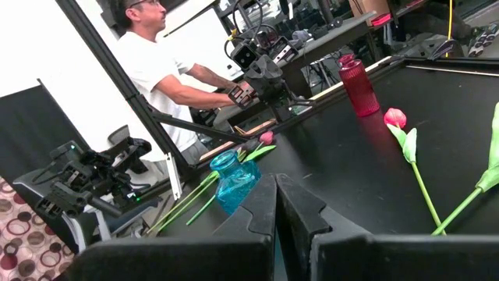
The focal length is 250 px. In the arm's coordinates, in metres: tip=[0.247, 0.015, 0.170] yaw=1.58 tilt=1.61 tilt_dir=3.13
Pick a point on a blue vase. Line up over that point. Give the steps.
Blue vase: at (239, 175)
Where the gripper would land: below the image
Offset right in the image ≈ -0.083 m
Offset up in the image ≈ 0.250 m
Image right, in the arm's axes = (cos(yaw), sin(yaw)) = (cos(1.58), sin(1.58)) = (-0.009, 1.000)
Image up, in the arm's axes = (-sin(yaw), cos(yaw)) = (-1.000, -0.009)
Move = offset right · image right + offset up · image up = -0.083 · (-0.009, 1.000) + 0.250 · (-1.000, -0.009) = (-0.249, -0.085) m
New position = tip + move = (0.247, 0.015) + (-0.249, -0.085) = (-0.002, -0.070) m
Distance to move = √((-0.249)² + (-0.085)²) = 0.263 m
Already lined up (within 0.02 m)? 0.263 ≥ 0.02, so no
